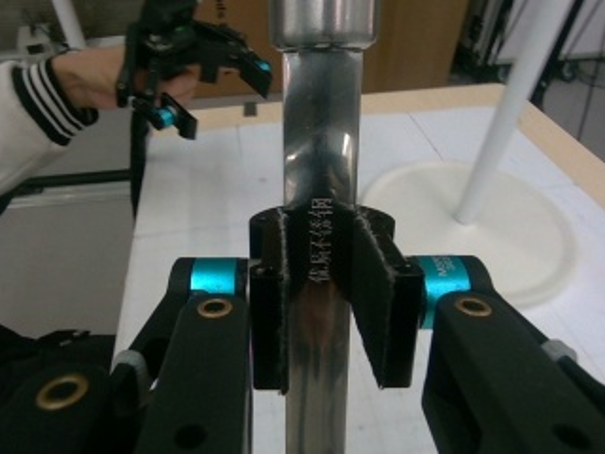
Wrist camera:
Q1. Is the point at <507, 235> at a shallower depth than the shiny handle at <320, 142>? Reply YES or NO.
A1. NO

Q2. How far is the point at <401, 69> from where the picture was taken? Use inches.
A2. 85.0 inches

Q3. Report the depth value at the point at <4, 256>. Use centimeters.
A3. 122.4 centimeters

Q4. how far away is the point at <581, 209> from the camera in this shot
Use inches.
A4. 18.3 inches

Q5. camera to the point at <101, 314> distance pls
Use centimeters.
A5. 108.2 centimeters

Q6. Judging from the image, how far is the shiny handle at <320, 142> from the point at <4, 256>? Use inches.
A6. 57.9 inches

